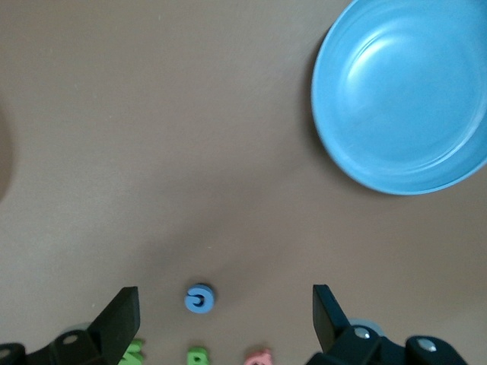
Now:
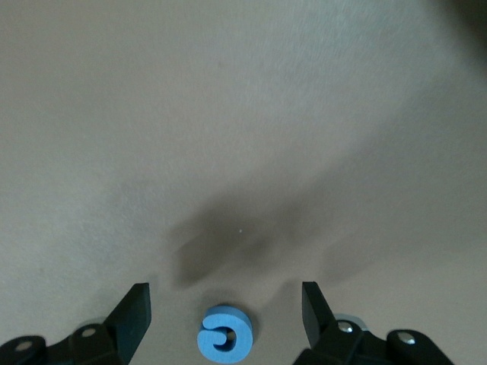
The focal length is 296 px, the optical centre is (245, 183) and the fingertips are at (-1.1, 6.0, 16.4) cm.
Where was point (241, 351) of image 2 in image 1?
[207, 307]
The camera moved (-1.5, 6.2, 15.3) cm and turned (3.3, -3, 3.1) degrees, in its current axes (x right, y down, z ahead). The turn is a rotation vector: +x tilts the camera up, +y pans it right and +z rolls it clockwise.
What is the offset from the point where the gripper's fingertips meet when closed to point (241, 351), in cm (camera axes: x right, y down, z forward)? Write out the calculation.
In image 1: (207, 307)
Lens distortion: small
With the camera's turn undone = (207, 307) rotated by (-3.3, 3, -3.1) degrees = (229, 328)
Disparity in y = 328 − 351 = -23 px
Pixels from centre = 328 − 183 = 145 px
Depth = (focal length × move down − pixels from centre × move ahead) / disparity = (296 × 6.2 − 145 × 15.3) / (-23) = (1835.2 − 2218.5) / (-23) = -383.3 / (-23) = 16.7 cm
Right of the camera = (x − centre x) × depth / focal length = (241 − 245) × 16.7 / 296 = -0.2 cm
Down from the camera = (y − centre y) × depth / focal length = (351 − 183) × 16.7 / 296 = 9.5 cm
From the fingertips = (right, down, depth) − fingertips = (-0.2, 9.5, 16.7) − (-1.1, 6.0, 16.4) = (0.9, 3.5, 0.3) cm
Between the fingers? no
